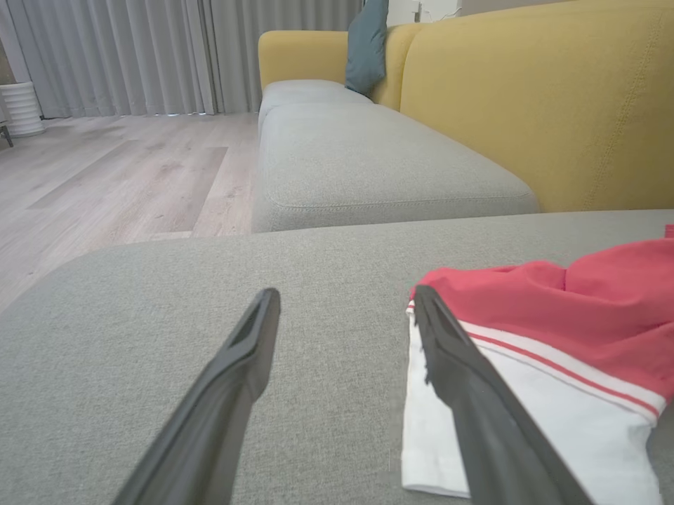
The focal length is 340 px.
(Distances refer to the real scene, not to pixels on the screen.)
Euclidean distance the point at (327,109) to the point at (227,313)	1.2 metres
the point at (327,109) depth from viewpoint	1.3 metres
the point at (41,320) camera depth	0.3 metres
